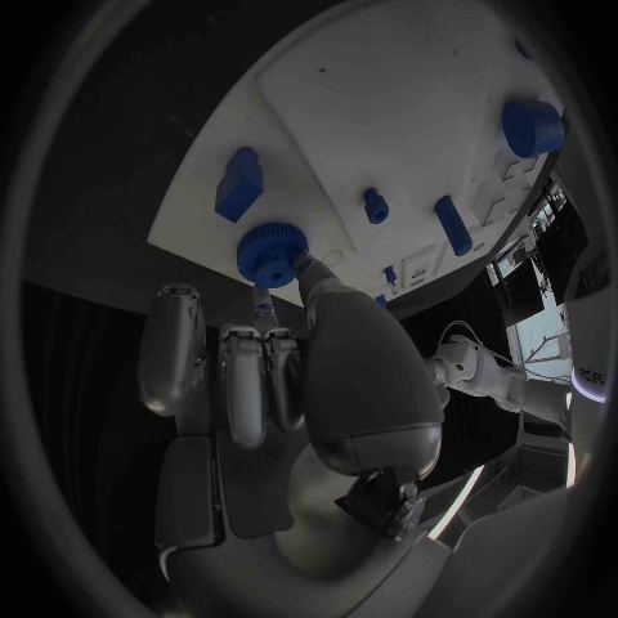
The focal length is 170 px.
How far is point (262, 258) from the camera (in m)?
0.123
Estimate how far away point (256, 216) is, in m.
0.109
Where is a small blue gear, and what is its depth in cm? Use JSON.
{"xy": [264, 256], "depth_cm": 12.3}
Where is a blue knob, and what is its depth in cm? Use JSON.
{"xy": [376, 209], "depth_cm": 8.6}
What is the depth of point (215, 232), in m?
0.110
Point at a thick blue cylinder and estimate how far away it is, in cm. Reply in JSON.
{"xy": [444, 209], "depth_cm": 9.8}
